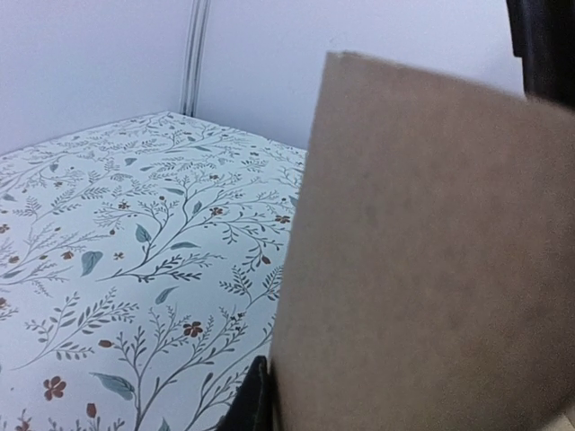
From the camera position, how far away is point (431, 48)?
467 mm

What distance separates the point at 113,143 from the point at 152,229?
10.80 inches

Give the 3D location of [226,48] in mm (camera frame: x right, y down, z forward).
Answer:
(-137, -384, 648)

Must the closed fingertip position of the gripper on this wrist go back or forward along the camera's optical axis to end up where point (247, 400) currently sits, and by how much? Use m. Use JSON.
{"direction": "back", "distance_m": 0.023}

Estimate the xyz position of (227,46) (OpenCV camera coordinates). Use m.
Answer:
(-0.135, -0.390, 0.646)

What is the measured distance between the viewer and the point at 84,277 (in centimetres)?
21.0

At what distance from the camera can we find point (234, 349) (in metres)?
0.189

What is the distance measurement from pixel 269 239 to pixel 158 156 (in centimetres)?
24.8

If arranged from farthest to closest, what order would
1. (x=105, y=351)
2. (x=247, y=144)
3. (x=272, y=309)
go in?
(x=247, y=144), (x=272, y=309), (x=105, y=351)

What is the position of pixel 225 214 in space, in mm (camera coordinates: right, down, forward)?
(-66, 3, 335)

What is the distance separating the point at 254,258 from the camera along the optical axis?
0.279m

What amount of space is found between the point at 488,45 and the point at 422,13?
0.136 m

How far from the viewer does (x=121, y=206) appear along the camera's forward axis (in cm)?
30.9

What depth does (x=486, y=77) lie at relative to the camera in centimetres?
44.1

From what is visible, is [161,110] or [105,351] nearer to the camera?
[105,351]

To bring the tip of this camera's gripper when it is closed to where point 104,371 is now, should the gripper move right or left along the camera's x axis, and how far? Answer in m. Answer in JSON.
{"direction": "left", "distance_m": 0.112}

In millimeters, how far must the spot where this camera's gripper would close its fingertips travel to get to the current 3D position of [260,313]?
134

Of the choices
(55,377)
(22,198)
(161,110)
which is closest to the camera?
(55,377)

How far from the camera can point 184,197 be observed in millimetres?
352

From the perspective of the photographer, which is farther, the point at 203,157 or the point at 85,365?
the point at 203,157

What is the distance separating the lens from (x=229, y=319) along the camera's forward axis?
8.35 inches

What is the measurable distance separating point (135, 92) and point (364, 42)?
0.489m

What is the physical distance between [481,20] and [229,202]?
1.784 feet

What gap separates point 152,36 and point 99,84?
0.165m

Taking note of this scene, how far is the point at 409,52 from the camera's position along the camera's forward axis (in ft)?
1.605

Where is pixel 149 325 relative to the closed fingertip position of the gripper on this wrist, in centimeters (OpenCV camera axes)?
(-9.5, 2.7, 9.8)

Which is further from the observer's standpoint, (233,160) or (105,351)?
(233,160)
